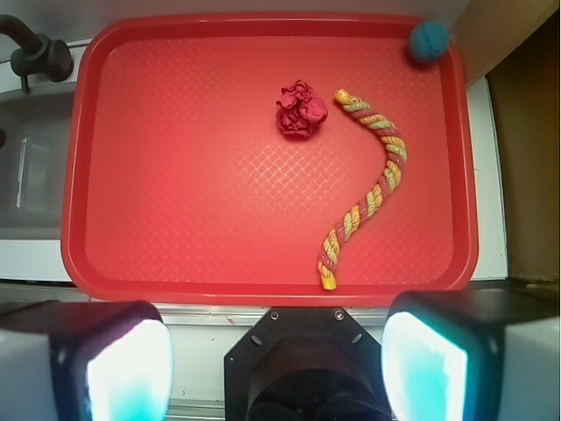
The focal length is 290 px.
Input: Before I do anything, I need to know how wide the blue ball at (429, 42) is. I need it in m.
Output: about 0.038 meters
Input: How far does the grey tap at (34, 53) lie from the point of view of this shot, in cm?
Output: about 27.1 centimeters
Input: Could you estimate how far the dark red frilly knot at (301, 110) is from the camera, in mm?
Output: about 258 millimeters
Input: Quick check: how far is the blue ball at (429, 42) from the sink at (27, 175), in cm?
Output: about 44.0 centimeters
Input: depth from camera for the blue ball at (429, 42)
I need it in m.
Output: about 0.270 meters
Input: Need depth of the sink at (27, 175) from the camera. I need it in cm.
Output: about 29.4 centimeters
